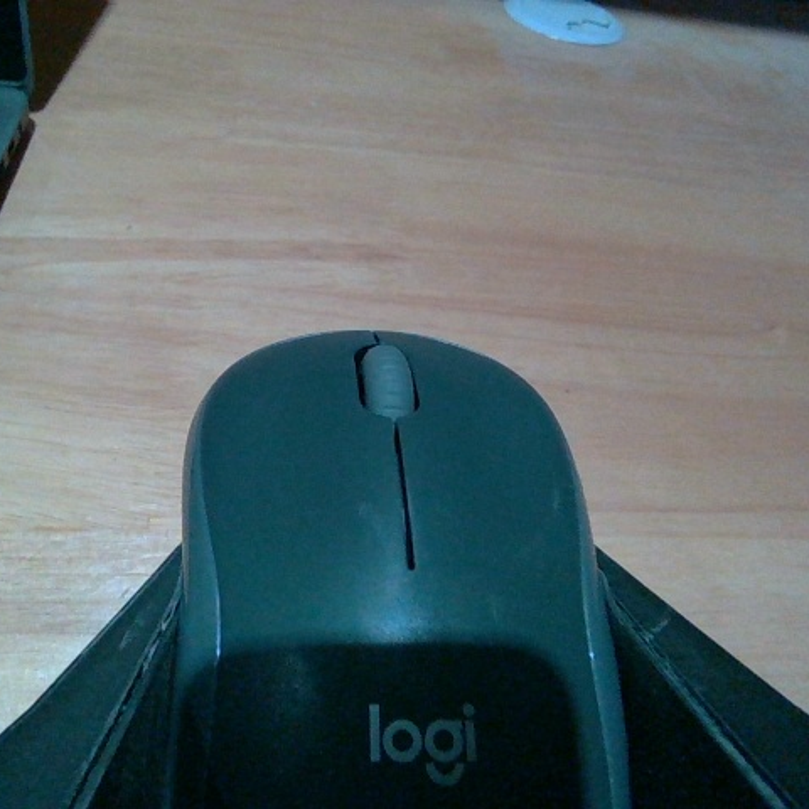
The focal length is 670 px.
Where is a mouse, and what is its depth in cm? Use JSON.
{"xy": [395, 641], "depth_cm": 7.2}
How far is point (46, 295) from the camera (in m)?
0.177
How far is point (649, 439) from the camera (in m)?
0.176
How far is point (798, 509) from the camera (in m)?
0.168
